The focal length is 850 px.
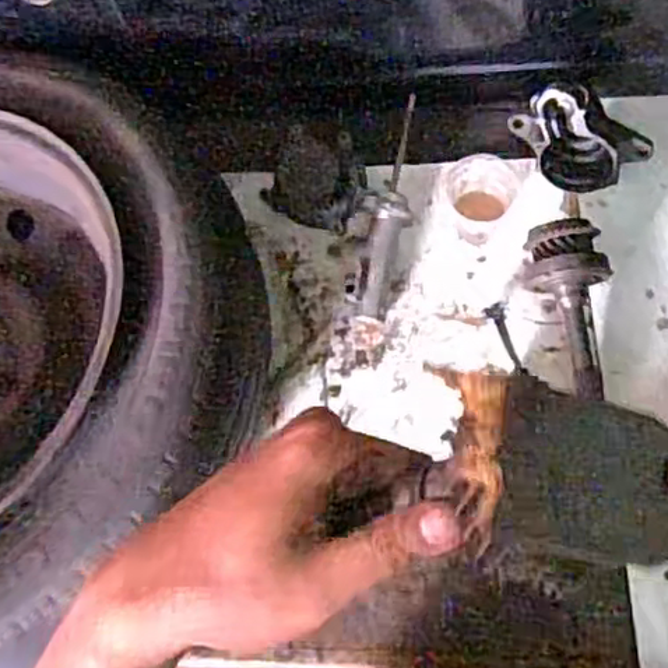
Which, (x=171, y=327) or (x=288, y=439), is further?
(x=171, y=327)

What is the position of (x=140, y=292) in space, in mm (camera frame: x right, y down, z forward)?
(-149, -36, 674)

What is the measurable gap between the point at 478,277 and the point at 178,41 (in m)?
0.355

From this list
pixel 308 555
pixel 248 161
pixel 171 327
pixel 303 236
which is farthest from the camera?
pixel 303 236

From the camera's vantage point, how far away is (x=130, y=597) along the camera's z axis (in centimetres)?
32.9

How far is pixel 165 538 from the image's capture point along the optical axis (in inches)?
13.08

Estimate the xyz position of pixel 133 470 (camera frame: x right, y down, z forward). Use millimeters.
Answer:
(-140, 92, 633)

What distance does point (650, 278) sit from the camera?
0.794 metres

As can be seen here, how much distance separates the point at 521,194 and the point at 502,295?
4.10 inches

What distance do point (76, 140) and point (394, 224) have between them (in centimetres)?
29.6

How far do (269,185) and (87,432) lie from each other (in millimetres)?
323

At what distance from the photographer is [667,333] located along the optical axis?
779 millimetres

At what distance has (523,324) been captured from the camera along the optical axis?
2.639ft

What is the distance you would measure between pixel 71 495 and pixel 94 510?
0.019 metres

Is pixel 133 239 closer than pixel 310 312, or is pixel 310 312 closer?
pixel 133 239

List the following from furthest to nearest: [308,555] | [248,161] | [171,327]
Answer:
1. [248,161]
2. [171,327]
3. [308,555]

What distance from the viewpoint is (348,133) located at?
32.29 inches

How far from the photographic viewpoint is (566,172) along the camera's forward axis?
0.822 metres

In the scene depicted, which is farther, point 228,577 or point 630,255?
point 630,255

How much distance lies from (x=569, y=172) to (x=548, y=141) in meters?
0.059

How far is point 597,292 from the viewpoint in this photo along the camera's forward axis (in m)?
0.795

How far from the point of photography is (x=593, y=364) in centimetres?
77.8

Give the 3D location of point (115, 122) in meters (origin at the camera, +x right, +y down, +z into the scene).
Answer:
(-0.185, -0.183, 0.720)
